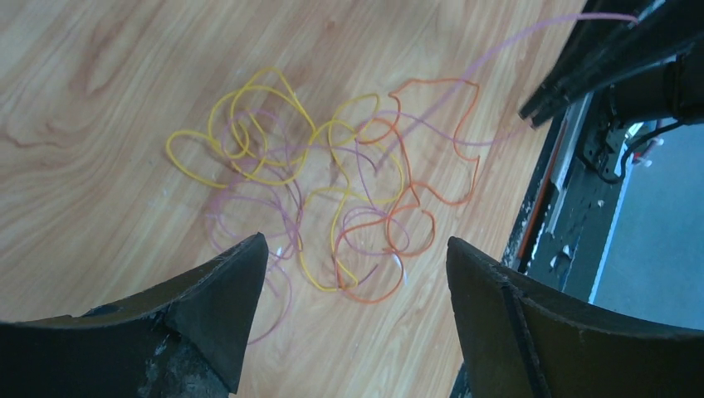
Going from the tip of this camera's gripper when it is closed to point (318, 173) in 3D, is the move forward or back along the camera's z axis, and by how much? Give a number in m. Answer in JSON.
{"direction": "forward", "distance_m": 0.121}

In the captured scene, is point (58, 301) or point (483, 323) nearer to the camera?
point (483, 323)

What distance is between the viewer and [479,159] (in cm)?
35.0

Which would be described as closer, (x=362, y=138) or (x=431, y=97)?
(x=362, y=138)

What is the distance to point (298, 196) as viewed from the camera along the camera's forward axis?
263mm

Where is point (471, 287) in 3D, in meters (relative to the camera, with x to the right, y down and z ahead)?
(0.037, 0.028, 0.117)

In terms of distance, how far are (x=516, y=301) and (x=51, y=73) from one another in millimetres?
253

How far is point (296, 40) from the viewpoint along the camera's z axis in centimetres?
26.2

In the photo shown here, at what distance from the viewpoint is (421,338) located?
31.6 cm

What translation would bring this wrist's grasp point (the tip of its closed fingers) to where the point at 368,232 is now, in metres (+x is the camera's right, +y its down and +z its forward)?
(0.009, 0.007, 0.142)

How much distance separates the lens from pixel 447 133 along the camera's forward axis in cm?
33.1

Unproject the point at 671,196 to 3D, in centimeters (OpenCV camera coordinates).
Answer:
(46.8, -0.8, 53.1)

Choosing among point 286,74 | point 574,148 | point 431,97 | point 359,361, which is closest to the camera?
point 286,74

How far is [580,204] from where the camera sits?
0.423 m

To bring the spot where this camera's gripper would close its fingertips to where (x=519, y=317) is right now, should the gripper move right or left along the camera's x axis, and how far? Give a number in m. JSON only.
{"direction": "right", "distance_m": 0.039}

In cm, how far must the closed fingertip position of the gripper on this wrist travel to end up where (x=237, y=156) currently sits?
13.2

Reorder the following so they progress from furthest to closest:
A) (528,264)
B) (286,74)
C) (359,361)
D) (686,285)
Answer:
1. (686,285)
2. (528,264)
3. (359,361)
4. (286,74)

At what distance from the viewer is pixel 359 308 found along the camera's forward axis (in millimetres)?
287

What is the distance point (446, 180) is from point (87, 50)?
0.276 metres

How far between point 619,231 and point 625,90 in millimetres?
177

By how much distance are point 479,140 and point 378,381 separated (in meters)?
0.239

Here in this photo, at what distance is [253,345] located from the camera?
24.8 centimetres

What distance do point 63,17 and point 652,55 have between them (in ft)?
0.944

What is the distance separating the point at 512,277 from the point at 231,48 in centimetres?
22.8

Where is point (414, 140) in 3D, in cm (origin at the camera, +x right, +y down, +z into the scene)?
(4.9, -5.4, 31.3)

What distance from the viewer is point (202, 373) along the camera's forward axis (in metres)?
0.088

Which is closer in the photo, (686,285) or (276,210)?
(276,210)
